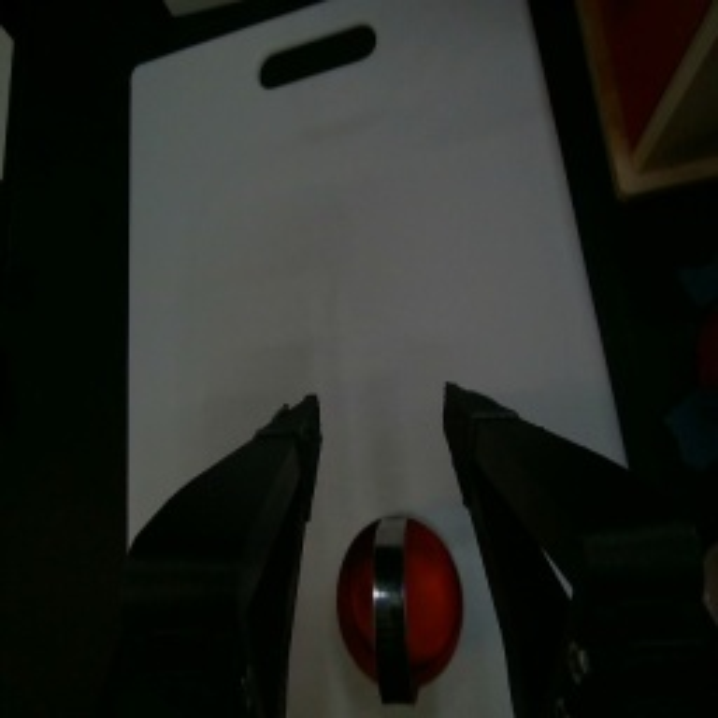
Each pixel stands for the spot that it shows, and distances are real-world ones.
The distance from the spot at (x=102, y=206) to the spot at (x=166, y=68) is 0.08 m.
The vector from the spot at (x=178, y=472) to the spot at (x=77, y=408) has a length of 0.08 m.
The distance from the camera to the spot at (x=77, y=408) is 0.27 m.
